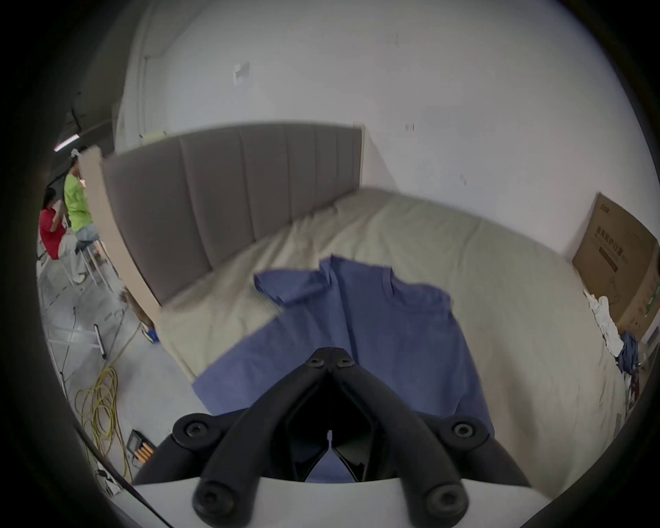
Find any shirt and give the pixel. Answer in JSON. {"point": [399, 322]}
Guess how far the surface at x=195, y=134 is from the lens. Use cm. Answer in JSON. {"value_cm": 28.2}
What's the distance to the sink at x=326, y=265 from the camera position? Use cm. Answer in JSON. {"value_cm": null}
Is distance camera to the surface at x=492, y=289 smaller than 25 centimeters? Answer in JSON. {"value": false}
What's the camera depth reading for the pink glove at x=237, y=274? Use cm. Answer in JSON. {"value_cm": null}
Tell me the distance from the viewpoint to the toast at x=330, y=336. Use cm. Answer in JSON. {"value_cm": null}
